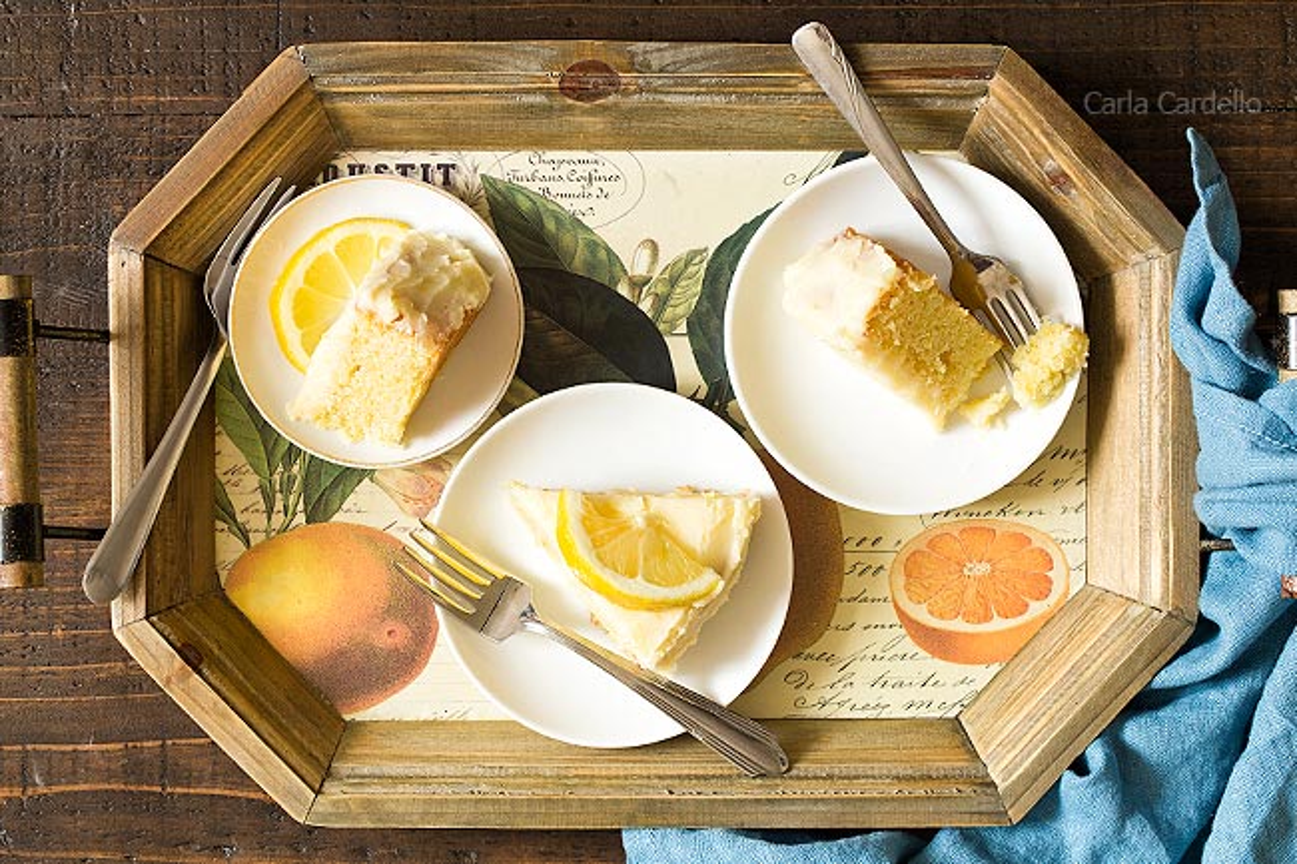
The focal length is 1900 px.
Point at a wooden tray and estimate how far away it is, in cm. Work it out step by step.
Pixel: (661, 114)
Opposite edges: (118, 410), (1188, 465)
Size in pixels = √((1188 − 118)² + (465 − 410)²) = 1071 px
True size ≈ 44.5 cm
Distance = focal length × true size / size in pixels = 1900 × 44.5 / 1071 = 78.9 cm
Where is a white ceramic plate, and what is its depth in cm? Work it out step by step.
Pixel: (611, 459)
Opposite edges: (607, 743), (611, 384)
Size in pixels = √((611 − 607)² + (743 − 384)²) = 359 px
True size ≈ 15.0 cm
Distance = focal length × true size / size in pixels = 1900 × 15.0 / 359 = 79.4 cm
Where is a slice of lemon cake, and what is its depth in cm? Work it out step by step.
Pixel: (645, 559)
Opposite edges: (513, 505), (735, 583)
Size in pixels = √((735 − 513)² + (583 − 505)²) = 235 px
True size ≈ 9.5 cm
Distance = focal length × true size / size in pixels = 1900 × 9.5 / 235 = 76.8 cm
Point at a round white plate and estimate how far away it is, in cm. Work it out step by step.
Pixel: (837, 390)
Opposite edges: (849, 505), (928, 158)
Size in pixels = √((928 − 849)² + (505 − 158)²) = 356 px
True size ≈ 14.9 cm
Distance = focal length × true size / size in pixels = 1900 × 14.9 / 356 = 79.5 cm
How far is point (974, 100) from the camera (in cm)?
78.8
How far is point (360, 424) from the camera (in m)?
0.778
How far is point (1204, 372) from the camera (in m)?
0.768
